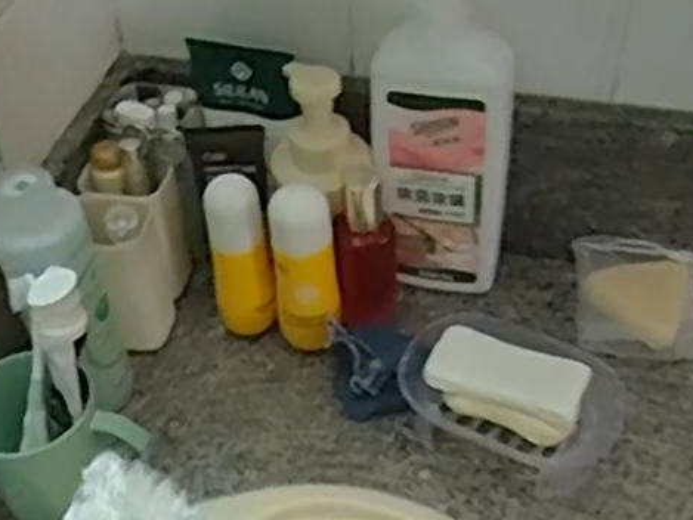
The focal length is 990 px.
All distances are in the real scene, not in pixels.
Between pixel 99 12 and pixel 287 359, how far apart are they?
31.7cm

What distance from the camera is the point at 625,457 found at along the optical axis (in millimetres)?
696

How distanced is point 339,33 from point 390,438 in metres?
0.303

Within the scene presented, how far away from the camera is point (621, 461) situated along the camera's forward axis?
0.694 meters

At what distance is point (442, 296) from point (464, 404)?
0.133 metres

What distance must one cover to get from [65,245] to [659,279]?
448 mm

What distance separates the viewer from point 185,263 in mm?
797

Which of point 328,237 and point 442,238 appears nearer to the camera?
point 328,237

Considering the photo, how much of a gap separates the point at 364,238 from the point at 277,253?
0.064 meters

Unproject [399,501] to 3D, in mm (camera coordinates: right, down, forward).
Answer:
(36, 164, 672)

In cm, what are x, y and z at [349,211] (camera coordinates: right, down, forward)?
(0.2, -3.4, 70.2)

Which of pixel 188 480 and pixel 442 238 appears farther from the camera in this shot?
pixel 442 238

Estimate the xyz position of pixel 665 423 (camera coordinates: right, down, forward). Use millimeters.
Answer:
(229, 117, 717)

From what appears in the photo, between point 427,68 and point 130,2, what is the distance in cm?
26.1

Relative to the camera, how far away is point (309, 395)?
0.750 metres

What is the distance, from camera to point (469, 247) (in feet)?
2.535

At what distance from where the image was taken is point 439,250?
0.778 m

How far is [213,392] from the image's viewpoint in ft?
2.482

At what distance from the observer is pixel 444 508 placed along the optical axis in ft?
2.220

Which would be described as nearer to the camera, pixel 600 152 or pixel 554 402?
pixel 554 402

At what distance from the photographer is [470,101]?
2.200 feet
